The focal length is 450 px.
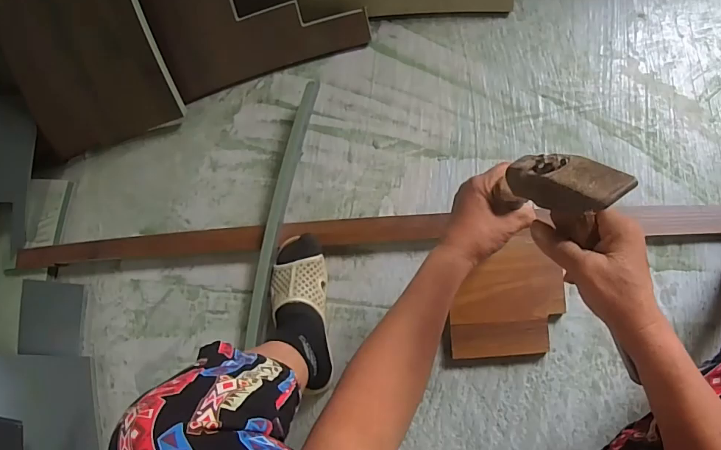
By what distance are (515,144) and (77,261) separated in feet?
2.905

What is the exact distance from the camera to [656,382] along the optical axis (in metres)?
0.265

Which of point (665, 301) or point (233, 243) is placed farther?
point (233, 243)

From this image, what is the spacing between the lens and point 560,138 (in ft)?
2.254

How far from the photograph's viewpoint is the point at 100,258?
31.85 inches

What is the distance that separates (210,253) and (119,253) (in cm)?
22.2

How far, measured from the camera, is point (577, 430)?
551 millimetres

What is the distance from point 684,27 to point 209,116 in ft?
3.289

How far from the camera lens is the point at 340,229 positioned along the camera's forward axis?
0.677m

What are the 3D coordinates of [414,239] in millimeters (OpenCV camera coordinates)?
(82, 22, 678)

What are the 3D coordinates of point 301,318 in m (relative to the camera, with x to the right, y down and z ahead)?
(-0.085, 0.127, 0.622)

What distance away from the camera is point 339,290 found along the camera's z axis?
681mm

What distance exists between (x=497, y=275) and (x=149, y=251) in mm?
614

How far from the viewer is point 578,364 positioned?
58.0 cm

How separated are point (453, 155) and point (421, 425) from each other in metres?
0.422

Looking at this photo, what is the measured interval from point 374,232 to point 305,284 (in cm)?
12.9

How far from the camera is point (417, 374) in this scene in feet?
1.230

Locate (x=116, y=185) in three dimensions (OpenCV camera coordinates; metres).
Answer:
(-0.518, -0.088, 0.847)

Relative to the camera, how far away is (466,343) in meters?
0.603
